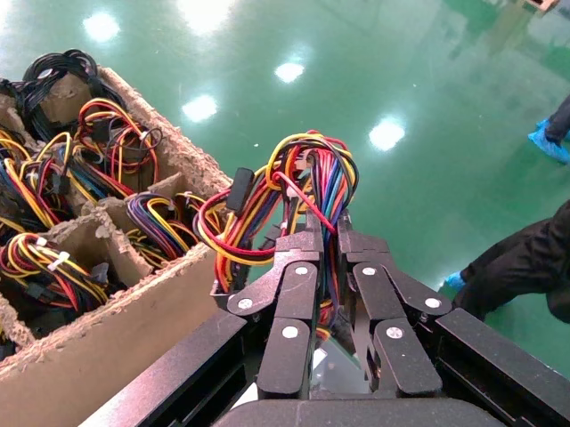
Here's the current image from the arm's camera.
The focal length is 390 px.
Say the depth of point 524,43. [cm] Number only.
337.8
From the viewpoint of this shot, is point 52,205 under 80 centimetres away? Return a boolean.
true
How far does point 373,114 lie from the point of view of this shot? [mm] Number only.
2130
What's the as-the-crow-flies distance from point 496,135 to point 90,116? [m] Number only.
2.485
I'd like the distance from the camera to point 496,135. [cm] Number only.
232.5
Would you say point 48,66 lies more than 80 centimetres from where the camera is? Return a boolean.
false
